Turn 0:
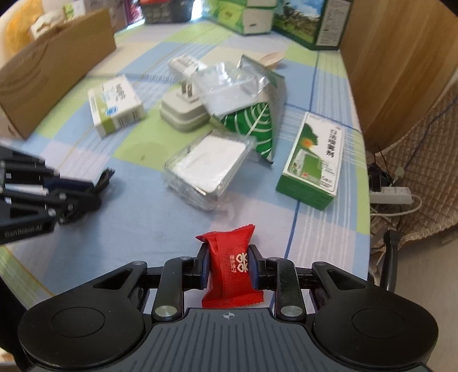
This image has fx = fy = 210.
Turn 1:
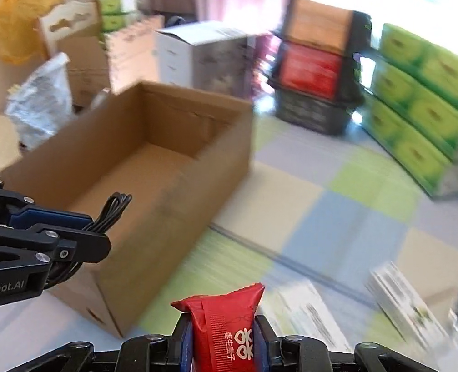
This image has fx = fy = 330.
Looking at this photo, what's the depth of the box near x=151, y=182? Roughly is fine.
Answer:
21 inches
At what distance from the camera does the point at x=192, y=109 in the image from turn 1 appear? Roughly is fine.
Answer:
20 inches
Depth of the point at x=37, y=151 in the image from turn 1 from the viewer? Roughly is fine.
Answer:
16 inches
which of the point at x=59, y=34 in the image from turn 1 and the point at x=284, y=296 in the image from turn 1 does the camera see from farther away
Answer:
the point at x=59, y=34 in the image from turn 1
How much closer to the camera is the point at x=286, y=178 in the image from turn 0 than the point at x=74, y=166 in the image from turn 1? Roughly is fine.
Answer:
11 inches
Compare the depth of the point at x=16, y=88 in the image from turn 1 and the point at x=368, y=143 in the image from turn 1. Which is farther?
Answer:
the point at x=16, y=88 in the image from turn 1
